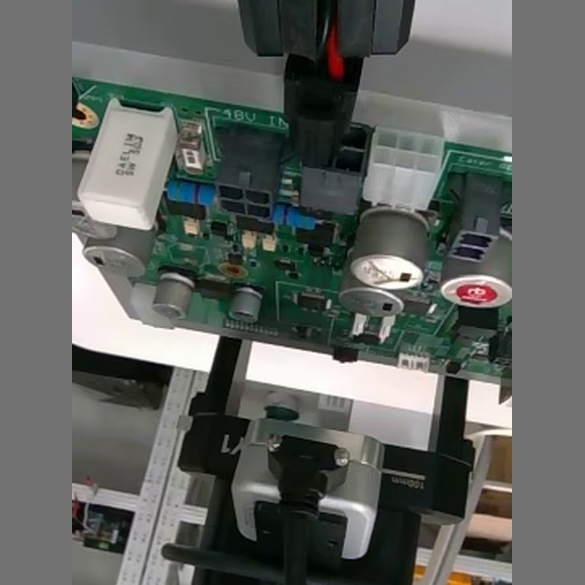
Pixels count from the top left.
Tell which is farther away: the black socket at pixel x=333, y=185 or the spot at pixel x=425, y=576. the spot at pixel x=425, y=576
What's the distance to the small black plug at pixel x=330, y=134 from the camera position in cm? 11.9 cm
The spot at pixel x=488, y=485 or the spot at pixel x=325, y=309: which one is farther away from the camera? the spot at pixel x=488, y=485
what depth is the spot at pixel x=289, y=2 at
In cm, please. 9.5 cm
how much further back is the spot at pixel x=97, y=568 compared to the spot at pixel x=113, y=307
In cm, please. 200.1 cm
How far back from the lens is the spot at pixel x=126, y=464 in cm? 285.3 cm
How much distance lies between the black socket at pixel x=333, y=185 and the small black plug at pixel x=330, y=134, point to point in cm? 1.7 cm
